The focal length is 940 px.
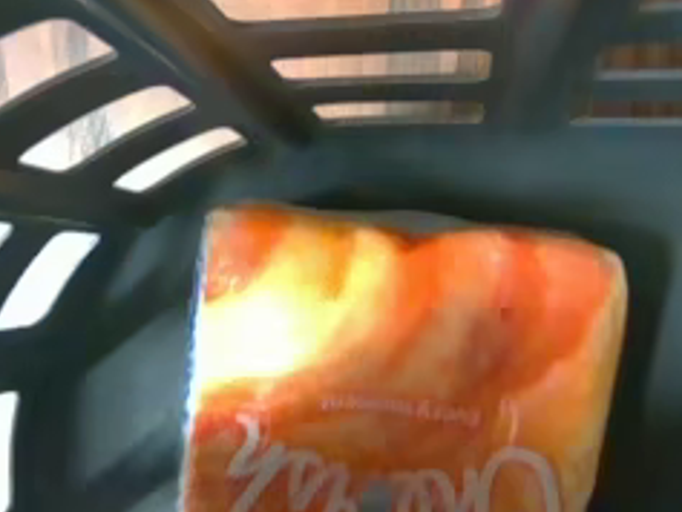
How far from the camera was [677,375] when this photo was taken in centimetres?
14.0

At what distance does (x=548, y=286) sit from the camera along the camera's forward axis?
0.361 ft

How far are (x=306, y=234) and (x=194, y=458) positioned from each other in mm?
30

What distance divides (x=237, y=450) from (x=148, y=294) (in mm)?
44

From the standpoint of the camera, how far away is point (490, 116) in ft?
0.422

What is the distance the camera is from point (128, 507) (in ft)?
0.491

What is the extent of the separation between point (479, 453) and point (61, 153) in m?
0.059

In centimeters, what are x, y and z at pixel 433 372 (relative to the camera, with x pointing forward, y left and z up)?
(11.0, -1.1, -1.4)

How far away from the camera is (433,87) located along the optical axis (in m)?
0.111

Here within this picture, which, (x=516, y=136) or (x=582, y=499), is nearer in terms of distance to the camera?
(x=582, y=499)

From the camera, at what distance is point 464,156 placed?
0.460 feet

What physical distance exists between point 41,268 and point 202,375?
0.031 meters

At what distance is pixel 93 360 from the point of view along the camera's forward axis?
14.6cm

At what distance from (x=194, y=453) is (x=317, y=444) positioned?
0.050 ft

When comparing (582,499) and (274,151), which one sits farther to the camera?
(274,151)

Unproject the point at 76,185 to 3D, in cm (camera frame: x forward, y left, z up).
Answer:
(11.4, 3.3, 0.9)

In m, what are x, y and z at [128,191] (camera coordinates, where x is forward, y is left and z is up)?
(0.128, 0.030, 0.009)

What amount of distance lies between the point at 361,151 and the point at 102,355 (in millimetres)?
52

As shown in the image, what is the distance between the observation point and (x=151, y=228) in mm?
144

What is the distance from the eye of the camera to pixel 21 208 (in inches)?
4.28
